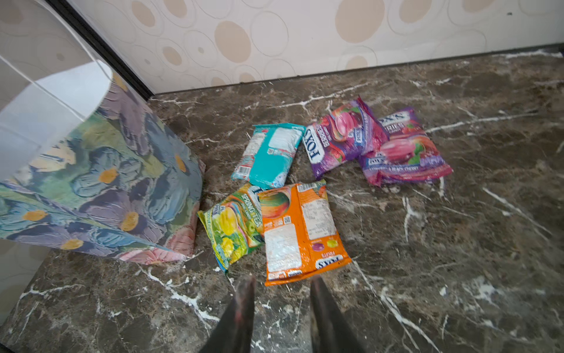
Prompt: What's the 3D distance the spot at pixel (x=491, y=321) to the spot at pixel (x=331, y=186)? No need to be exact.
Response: 26 centimetres

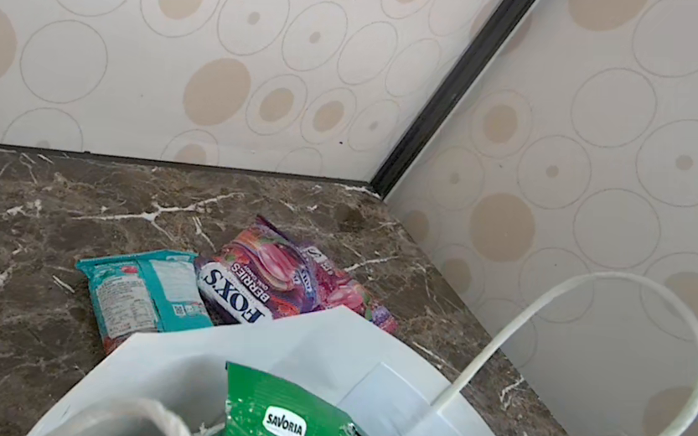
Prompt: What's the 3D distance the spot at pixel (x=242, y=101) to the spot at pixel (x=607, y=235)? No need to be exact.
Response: 55 centimetres

